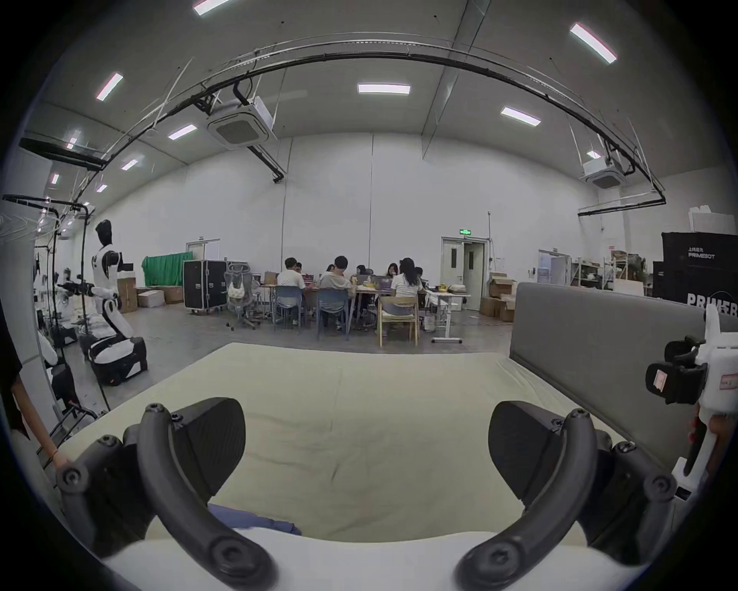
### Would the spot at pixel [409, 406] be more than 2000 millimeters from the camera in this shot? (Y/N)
N

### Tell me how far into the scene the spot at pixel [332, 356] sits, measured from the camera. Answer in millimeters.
1329 millimeters

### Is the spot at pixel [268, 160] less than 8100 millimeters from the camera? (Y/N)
Y

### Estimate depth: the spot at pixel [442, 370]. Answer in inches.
44.8 inches

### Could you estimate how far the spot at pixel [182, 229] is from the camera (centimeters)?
590.4 centimeters

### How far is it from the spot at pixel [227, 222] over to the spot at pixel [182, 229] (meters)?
2.333 meters

